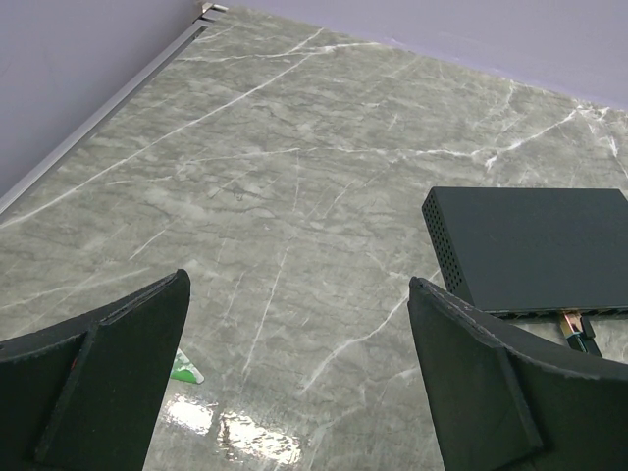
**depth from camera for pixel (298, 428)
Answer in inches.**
8.0

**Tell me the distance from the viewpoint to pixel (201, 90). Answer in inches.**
14.1

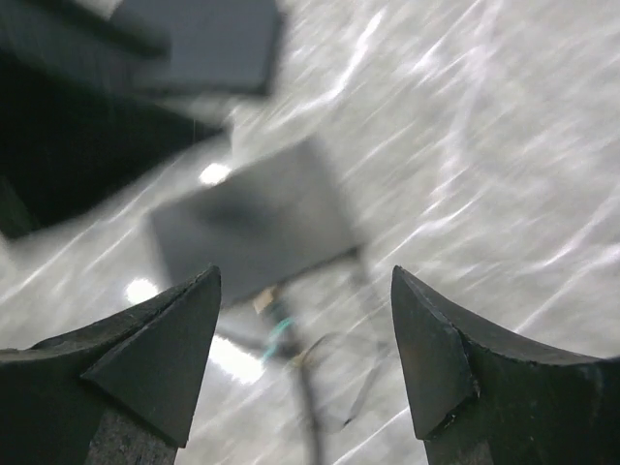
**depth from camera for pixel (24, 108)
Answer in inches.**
4.4

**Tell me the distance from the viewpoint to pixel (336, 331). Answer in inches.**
12.1

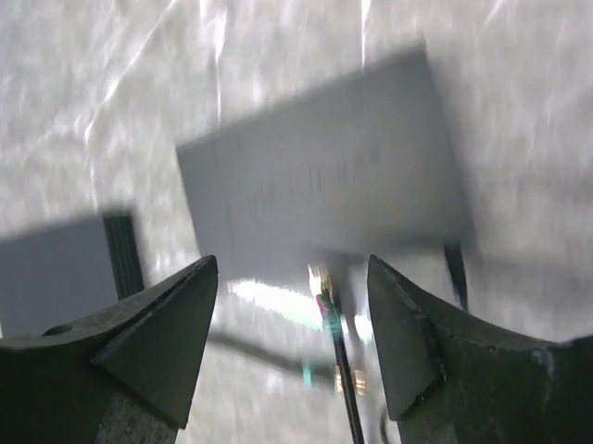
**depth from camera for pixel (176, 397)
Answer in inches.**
4.0

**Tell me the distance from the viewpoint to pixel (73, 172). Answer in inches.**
12.2

